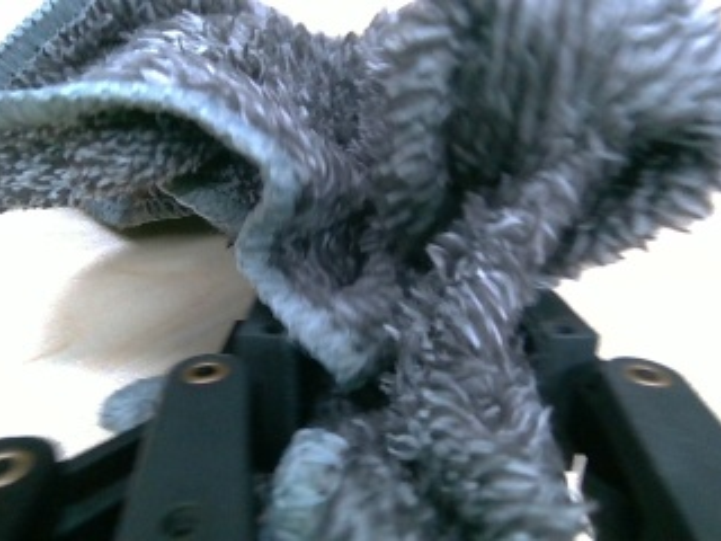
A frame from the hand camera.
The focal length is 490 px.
Measured from the camera, the surface at (x=5, y=494) is 0.052 metres away.
Measured in 3D, the distance from the surface at (x=84, y=479) to the surface at (x=627, y=442) is 0.068 metres.
The surface at (x=681, y=413) is at a depth of 0.063 metres.
The estimated depth of the surface at (x=643, y=415) from the camera is 0.062 metres.
The depth at the surface at (x=84, y=479) is 0.061 metres.
Looking through the camera, the surface at (x=562, y=397) is about 0.078 metres away.
Straight-line distance, the surface at (x=692, y=506) to the surface at (x=681, y=413): 0.016 metres.
The camera is separated from the surface at (x=627, y=442) by 0.060 metres.
